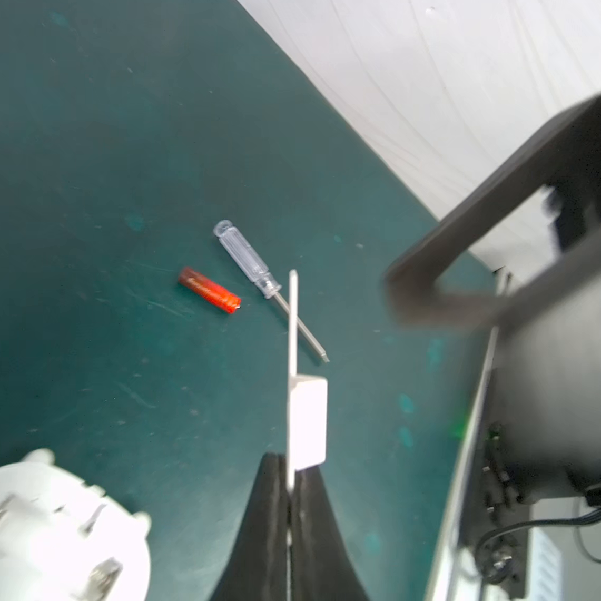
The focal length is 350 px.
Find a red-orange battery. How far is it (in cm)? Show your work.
Pixel: (195, 281)
Edge pixels: (180, 272), (237, 308)
Size in the image = √((237 − 180)² + (308 − 272)²) = 67 px
True size ≈ 5.0 cm
Distance = focal length × true size ÷ size in the image = 350 × 5.0 ÷ 67 = 26.1 cm
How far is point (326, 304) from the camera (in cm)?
33.6
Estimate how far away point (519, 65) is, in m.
0.430
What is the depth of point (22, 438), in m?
0.183
